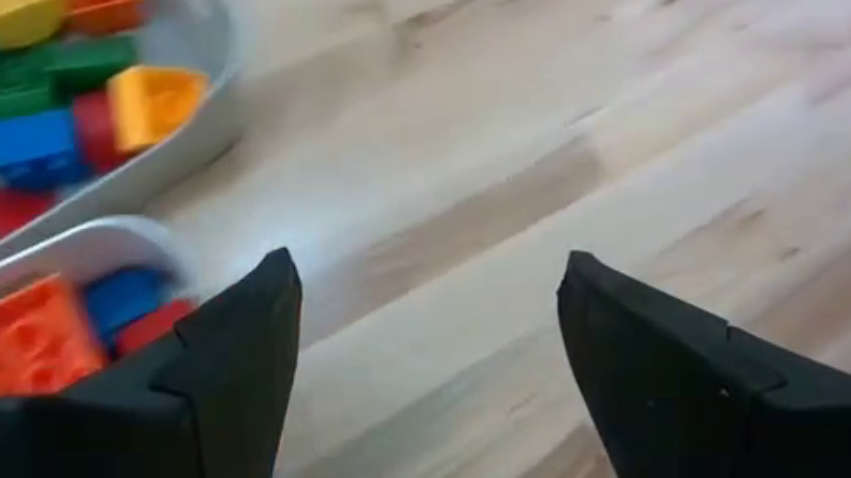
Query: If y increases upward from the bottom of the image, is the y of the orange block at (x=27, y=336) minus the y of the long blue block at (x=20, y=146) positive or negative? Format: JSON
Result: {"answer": "negative"}
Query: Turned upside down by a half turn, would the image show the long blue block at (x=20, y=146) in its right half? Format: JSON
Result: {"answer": "yes"}
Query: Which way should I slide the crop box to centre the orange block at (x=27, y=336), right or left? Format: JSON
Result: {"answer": "left"}
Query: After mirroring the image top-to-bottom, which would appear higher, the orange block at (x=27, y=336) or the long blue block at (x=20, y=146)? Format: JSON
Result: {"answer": "the orange block"}
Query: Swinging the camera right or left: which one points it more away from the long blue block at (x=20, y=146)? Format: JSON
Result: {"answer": "right"}
